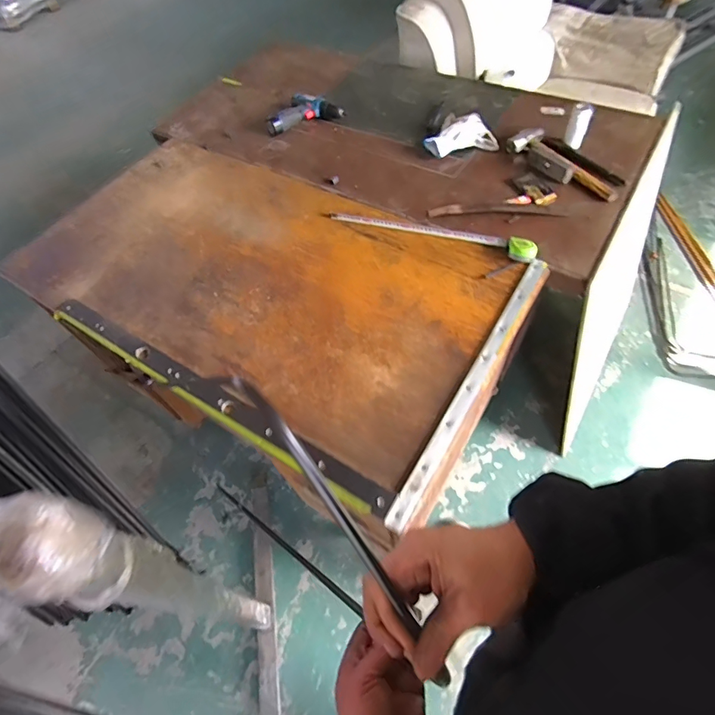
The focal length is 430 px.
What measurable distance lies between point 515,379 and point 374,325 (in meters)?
0.908

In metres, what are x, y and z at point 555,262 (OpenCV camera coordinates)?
(0.428, -0.206, 0.937)

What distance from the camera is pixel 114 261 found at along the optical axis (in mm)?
1067

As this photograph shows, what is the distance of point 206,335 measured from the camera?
929 mm

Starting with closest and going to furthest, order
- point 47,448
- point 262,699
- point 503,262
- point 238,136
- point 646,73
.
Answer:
point 47,448 → point 503,262 → point 262,699 → point 238,136 → point 646,73

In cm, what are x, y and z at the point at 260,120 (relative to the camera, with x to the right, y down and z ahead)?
(-30.9, -75.7, 137.9)

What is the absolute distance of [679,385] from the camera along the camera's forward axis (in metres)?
1.555

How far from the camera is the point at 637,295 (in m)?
1.781

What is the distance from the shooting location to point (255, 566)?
1.339m

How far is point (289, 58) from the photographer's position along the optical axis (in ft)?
5.069

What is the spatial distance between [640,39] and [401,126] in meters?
1.431

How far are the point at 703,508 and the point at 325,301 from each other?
74.9cm

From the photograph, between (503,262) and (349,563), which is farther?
(349,563)

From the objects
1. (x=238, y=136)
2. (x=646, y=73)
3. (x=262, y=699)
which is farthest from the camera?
(x=646, y=73)

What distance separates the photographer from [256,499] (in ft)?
4.778

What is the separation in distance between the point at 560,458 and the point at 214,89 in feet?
5.811

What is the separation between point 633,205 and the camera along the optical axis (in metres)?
1.708

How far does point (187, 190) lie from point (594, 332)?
1548 millimetres

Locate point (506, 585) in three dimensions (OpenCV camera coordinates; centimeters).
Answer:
(11.5, 17.6, 33.5)

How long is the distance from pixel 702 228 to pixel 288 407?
2.164 meters

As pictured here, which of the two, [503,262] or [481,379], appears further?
[503,262]

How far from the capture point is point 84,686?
1239 mm

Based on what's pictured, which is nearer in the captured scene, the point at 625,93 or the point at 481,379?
the point at 481,379
